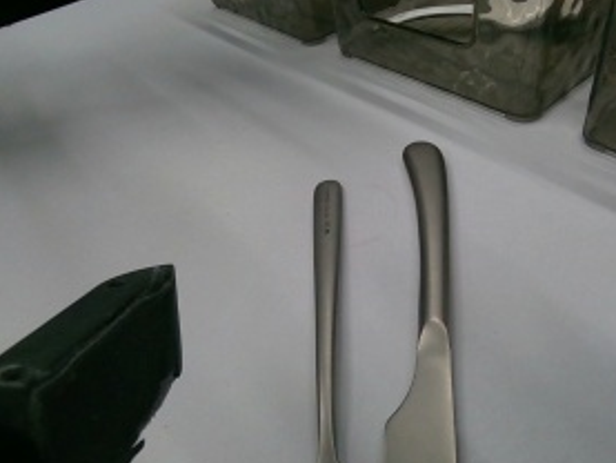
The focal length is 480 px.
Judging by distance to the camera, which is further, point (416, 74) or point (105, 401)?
point (416, 74)

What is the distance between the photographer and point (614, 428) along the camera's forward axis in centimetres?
12.8

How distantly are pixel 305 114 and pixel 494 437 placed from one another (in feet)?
0.66

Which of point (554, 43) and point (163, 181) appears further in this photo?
point (163, 181)

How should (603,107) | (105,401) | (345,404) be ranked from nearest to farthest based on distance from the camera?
(105,401) → (345,404) → (603,107)

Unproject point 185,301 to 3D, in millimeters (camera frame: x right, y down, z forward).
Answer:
(-49, 29, 203)

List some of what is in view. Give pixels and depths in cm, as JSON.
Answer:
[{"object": "fork", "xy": [328, 312], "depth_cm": 17.9}]

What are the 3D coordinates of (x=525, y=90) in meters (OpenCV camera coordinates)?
(0.105, -0.068, 0.223)

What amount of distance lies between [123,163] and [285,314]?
0.16m

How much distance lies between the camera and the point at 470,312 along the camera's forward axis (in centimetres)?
16.7

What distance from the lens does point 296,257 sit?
0.674 feet

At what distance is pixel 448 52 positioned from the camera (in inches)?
9.75

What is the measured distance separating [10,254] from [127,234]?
0.205 feet

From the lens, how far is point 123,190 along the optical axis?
0.27 metres

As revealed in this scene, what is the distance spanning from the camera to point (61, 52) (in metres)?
0.43

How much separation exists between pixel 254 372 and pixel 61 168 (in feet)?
0.66

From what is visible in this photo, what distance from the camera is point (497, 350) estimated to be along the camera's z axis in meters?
0.15

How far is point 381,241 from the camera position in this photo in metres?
0.20
